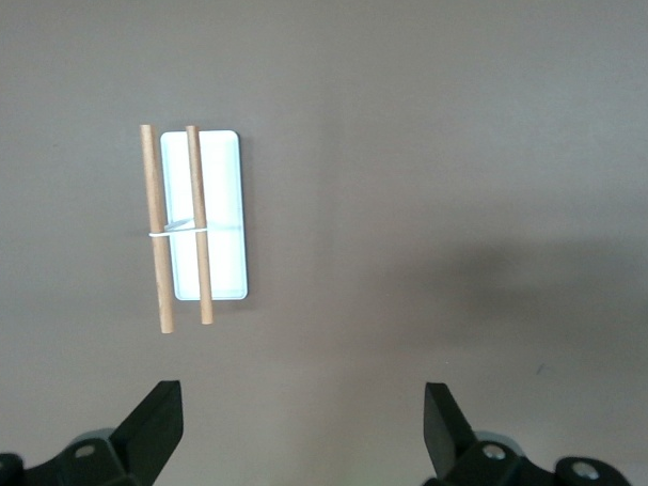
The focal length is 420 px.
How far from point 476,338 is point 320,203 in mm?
314

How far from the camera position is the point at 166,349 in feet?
2.10

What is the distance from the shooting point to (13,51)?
0.57 m

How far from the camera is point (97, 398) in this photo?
65.5cm

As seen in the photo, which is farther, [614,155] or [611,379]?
[611,379]

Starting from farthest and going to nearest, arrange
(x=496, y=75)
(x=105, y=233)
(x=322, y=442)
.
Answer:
1. (x=322, y=442)
2. (x=105, y=233)
3. (x=496, y=75)

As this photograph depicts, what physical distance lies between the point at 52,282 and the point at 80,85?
291mm

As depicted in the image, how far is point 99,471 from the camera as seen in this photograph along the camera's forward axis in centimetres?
9.8

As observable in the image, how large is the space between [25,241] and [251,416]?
0.43 m

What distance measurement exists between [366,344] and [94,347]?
0.42 meters

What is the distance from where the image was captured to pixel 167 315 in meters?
0.49

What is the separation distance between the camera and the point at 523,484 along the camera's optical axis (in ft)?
0.32

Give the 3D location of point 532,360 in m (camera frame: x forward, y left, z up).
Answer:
(0.631, -0.323, -0.182)

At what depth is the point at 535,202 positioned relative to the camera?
591 millimetres

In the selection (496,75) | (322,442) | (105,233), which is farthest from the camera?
(322,442)

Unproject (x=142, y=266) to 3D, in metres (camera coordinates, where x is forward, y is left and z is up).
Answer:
(0.618, 0.271, -0.035)

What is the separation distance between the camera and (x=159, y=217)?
476 millimetres

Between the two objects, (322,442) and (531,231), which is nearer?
(531,231)

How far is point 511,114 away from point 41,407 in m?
0.84

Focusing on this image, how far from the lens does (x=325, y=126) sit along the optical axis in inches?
22.82

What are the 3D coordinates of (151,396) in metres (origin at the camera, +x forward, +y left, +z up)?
(0.137, 0.058, -0.051)

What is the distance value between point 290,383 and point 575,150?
1.781 ft
